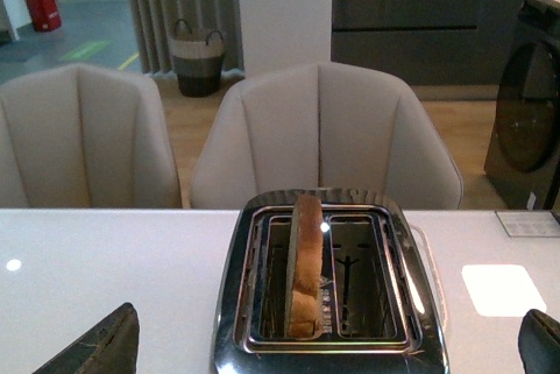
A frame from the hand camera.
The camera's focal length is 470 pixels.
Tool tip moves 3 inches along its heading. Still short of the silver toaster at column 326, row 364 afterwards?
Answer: yes
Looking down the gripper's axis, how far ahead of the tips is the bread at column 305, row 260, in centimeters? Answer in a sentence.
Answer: Looking down the gripper's axis, the fingertips are behind the bread at column 305, row 260 by 18.5 centimeters.
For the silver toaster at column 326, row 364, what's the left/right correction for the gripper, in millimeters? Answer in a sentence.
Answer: The lateral offset of the silver toaster at column 326, row 364 from the gripper fingertips is 14 millimeters to the right.
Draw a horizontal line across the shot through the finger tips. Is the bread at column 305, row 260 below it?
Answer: No.
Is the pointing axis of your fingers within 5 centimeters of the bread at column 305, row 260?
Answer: no
